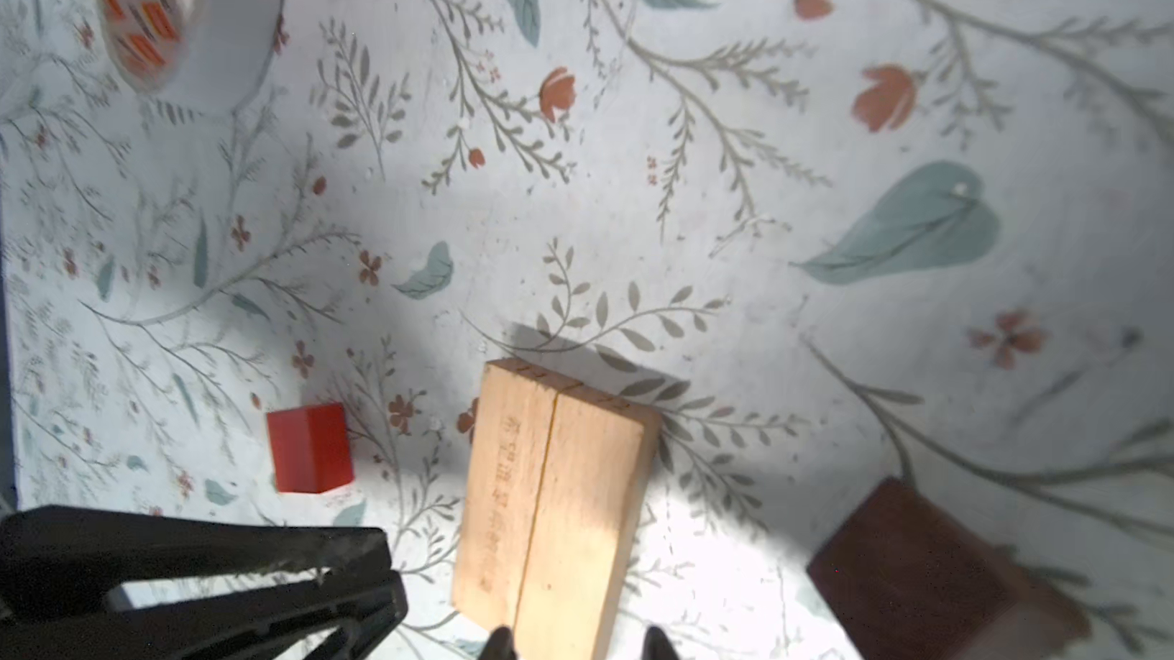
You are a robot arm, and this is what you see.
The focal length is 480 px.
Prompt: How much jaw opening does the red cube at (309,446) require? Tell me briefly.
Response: Approximately 3.0 cm.

